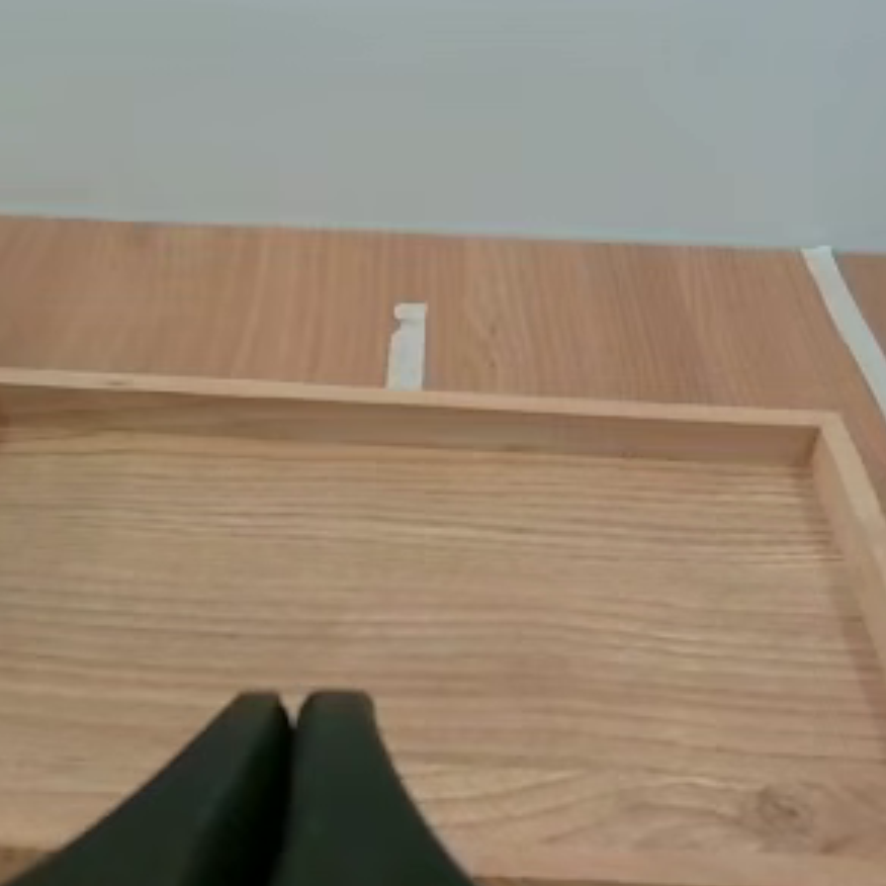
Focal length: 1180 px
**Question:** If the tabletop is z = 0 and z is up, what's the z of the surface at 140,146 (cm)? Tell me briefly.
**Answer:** It's 3 centimeters up.

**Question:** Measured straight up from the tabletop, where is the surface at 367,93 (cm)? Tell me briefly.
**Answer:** Its height is 6 centimeters.

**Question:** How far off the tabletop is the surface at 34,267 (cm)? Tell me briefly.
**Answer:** It's 0 centimeters up.

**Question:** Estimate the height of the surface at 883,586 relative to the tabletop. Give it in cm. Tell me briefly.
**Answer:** Its height is 2 centimeters.

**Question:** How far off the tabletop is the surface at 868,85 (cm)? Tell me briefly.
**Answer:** It's 7 centimeters up.

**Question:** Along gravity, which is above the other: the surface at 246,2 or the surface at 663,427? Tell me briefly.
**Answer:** The surface at 246,2 is higher.

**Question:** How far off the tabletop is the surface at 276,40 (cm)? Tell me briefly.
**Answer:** Its height is 8 centimeters.

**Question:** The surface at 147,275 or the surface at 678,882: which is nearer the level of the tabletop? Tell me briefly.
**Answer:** The surface at 147,275 is lower.

